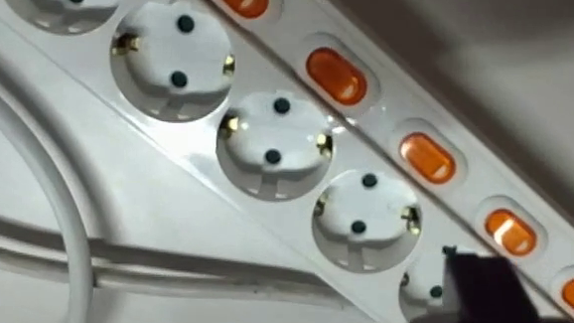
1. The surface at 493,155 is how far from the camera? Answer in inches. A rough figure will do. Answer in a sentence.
The distance from the camera to the surface at 493,155 is 10 in.
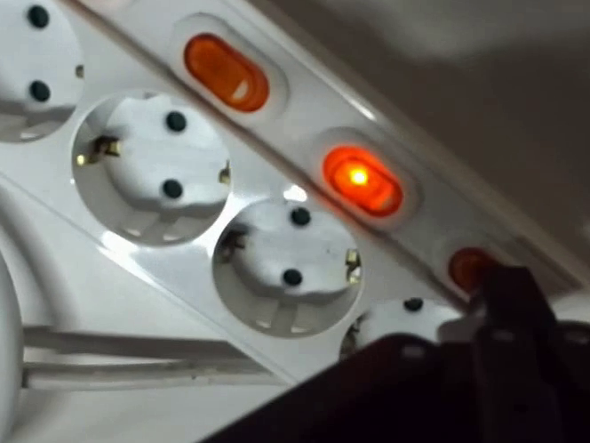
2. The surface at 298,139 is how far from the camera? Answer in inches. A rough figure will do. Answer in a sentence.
The distance from the camera to the surface at 298,139 is 7 in.
